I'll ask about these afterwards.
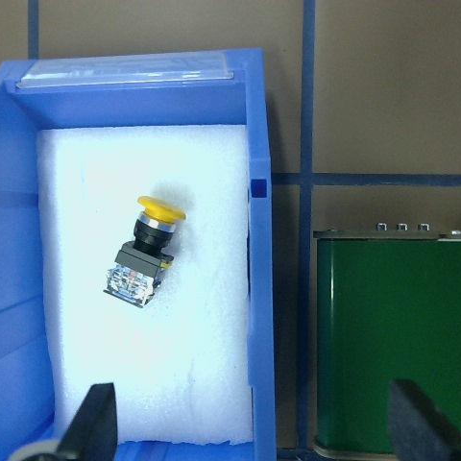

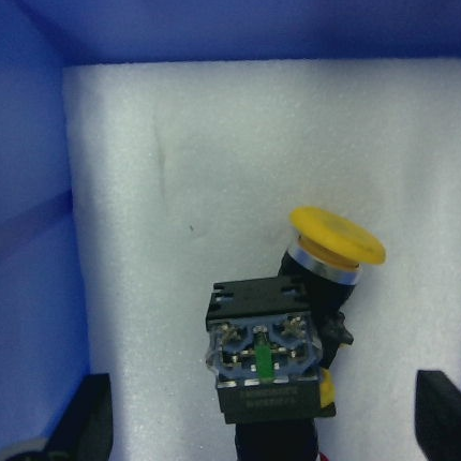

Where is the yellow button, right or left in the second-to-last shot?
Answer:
Left
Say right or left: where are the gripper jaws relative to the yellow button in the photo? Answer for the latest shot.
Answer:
Left
